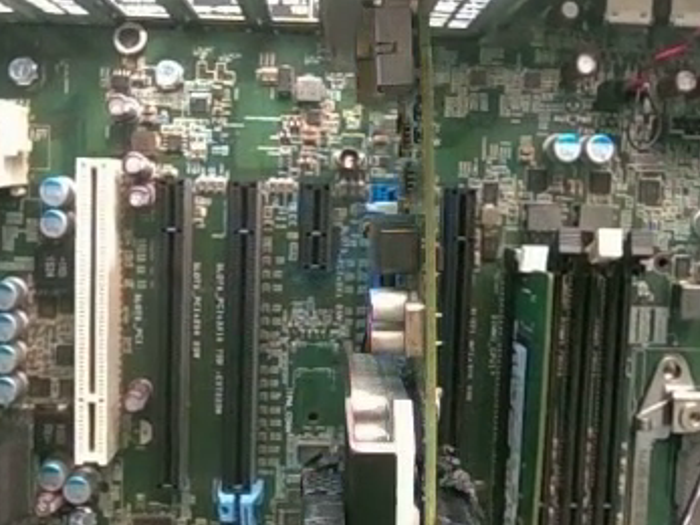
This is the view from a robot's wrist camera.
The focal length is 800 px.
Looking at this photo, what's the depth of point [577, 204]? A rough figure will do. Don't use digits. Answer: Twenty-three centimetres.
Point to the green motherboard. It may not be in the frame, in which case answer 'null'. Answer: [204, 97]
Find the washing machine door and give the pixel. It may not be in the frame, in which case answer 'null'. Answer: null
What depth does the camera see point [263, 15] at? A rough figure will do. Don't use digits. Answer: Twenty-one centimetres.
